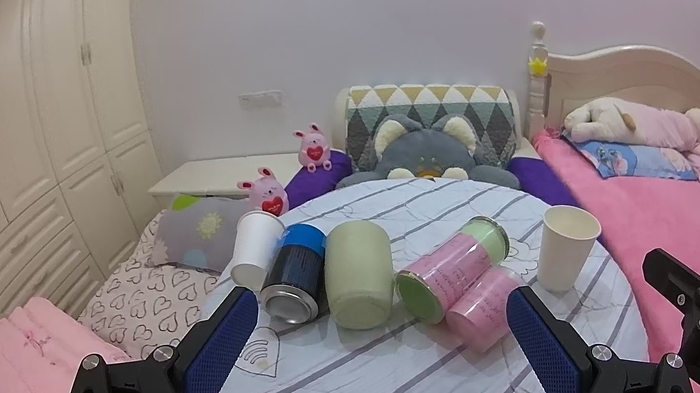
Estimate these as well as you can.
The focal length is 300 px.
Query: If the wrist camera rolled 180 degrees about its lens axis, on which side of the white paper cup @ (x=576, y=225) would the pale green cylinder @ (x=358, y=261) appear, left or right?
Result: right
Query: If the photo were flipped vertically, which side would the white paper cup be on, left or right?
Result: right
